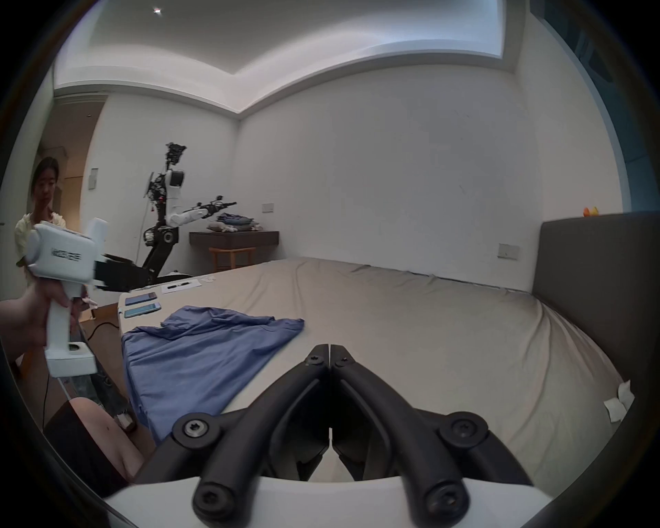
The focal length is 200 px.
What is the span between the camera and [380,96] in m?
1.218

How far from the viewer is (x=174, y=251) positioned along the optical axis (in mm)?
1739

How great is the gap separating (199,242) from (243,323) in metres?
1.715

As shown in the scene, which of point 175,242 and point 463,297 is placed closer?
point 463,297

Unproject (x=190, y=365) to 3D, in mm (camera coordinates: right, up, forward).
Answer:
(-306, -221, 319)

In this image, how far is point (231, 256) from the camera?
1474mm

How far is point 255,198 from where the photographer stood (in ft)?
6.766

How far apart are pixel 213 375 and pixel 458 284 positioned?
132.6cm

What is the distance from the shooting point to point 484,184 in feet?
3.246

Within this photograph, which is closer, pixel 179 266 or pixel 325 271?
pixel 325 271

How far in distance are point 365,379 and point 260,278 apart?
1051 millimetres

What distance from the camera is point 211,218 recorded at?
81.27 inches

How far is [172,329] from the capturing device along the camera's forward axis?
40.2 cm

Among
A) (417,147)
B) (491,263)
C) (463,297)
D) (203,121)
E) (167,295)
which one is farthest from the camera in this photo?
(203,121)

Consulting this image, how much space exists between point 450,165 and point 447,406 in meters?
1.420

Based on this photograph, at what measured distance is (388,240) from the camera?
1.413m

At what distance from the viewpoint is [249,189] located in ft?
6.888

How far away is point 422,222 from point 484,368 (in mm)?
1116

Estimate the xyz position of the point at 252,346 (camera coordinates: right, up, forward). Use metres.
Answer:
(-0.186, -0.197, 0.420)

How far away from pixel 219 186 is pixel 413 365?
2676mm

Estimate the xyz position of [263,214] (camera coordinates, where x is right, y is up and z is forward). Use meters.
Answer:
(-0.730, 0.551, 2.022)

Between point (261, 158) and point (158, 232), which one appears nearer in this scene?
point (158, 232)

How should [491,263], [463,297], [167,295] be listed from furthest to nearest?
[491,263]
[463,297]
[167,295]
